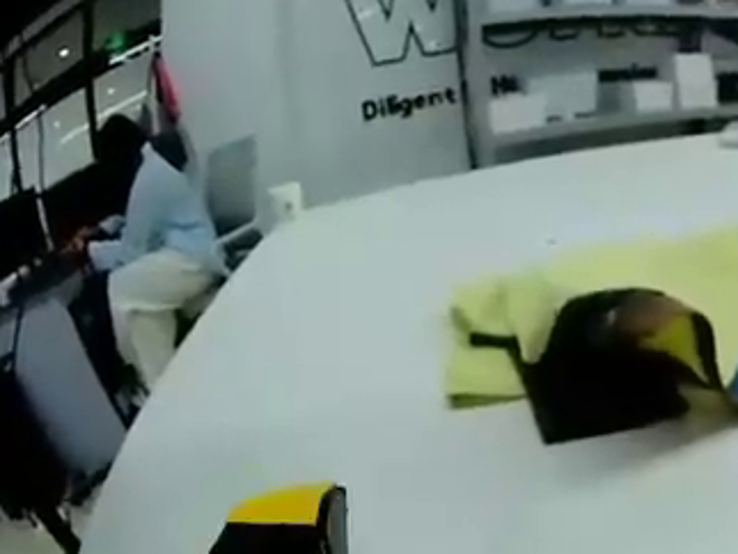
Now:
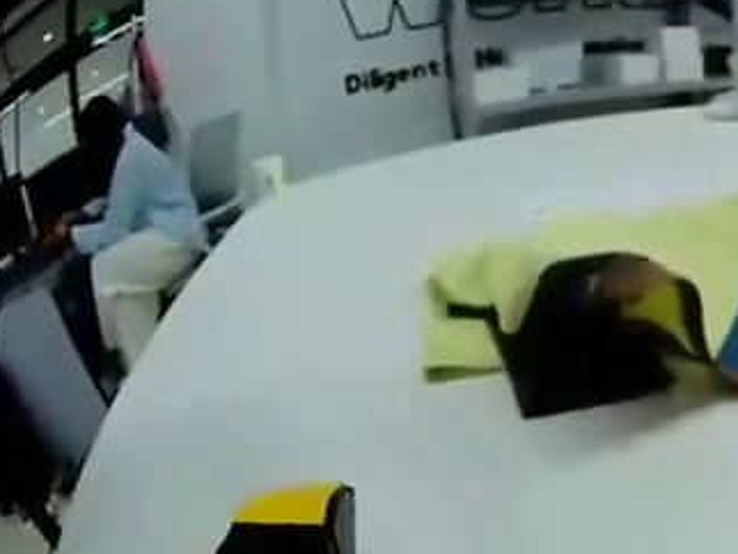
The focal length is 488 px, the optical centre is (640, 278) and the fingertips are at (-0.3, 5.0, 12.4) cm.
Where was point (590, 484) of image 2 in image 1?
[605, 505]
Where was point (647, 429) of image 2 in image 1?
[663, 453]
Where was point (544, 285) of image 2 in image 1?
[564, 318]
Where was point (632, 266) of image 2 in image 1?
[648, 301]
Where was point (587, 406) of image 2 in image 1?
[606, 432]
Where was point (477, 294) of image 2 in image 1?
[499, 324]
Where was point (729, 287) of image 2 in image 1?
out of view
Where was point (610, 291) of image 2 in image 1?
[628, 325]
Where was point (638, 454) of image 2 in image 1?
[653, 477]
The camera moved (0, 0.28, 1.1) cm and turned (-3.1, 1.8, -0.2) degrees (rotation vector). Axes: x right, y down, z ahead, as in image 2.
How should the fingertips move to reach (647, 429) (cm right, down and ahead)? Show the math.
Same point in image 1: (663, 453)
Lens distortion: small
Corrected for the turn = (663, 453) rotated by (3.1, -1.8, 0.2) degrees = (647, 424)
Shift in y = 424 − 429 = -5 px, too small to triangulate
Depth by eye ≈ 24.0 cm
Right of the camera ≈ 0.4 cm
Down from the camera ≈ 7.7 cm
From the fingertips = (right, down, depth) − fingertips = (0.4, 7.7, 24.0) − (-0.3, 5.0, 12.4) = (0.7, 2.7, 11.6) cm
Between the fingers? no
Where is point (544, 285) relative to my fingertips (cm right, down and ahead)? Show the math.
Same point in image 1: (564, 318)
Lens distortion: small
Corrected for the turn = (564, 318) rotated by (3.1, -1.8, 0.2) degrees = (548, 291)
Shift in y = 291 − 285 = 6 px, too small to triangulate
Depth by eye ≈ 24.5 cm
Right of the camera = (x − centre x) × depth / focal length = (544 − 640) × 24.5 / 488 = -4.8 cm
Down from the camera = (y − centre y) × depth / focal length = (285 − 278) × 24.5 / 488 = 0.4 cm
From the fingertips = (right, down, depth) − fingertips = (-4.8, 0.4, 24.5) − (-0.3, 5.0, 12.4) = (-4.5, -4.6, 12.1) cm
Between the fingers? no
